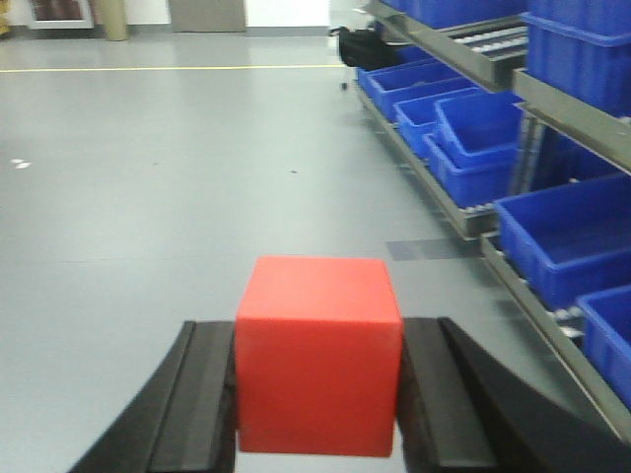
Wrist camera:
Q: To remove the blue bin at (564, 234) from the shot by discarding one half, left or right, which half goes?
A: Right
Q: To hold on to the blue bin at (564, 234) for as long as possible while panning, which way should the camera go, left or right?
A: Right
